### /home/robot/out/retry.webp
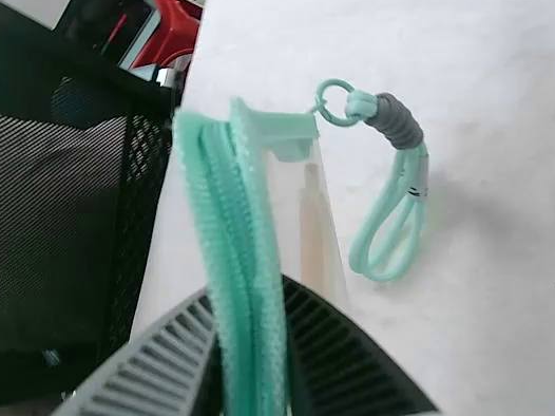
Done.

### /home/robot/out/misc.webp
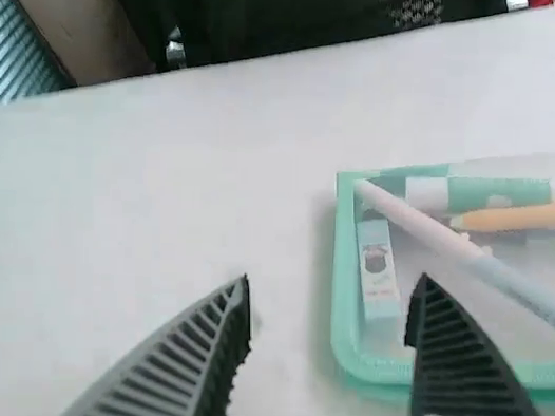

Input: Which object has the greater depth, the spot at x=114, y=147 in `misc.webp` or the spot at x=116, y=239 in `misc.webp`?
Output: the spot at x=114, y=147 in `misc.webp`
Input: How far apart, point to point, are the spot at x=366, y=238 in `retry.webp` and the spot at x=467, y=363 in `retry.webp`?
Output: 0.093 meters
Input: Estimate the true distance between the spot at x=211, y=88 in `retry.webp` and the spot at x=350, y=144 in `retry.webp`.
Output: 0.203 meters
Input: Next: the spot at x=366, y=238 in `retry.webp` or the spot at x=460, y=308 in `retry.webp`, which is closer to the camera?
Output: the spot at x=460, y=308 in `retry.webp`
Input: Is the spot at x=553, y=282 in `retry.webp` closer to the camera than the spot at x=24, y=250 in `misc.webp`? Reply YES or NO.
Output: YES
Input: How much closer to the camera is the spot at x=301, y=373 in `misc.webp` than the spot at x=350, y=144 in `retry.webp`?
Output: 0.130 meters
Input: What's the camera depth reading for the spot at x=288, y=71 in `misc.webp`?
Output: 0.388 meters
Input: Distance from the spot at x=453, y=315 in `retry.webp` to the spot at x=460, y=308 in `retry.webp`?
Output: 0.006 meters
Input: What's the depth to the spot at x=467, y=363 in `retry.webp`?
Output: 0.258 meters
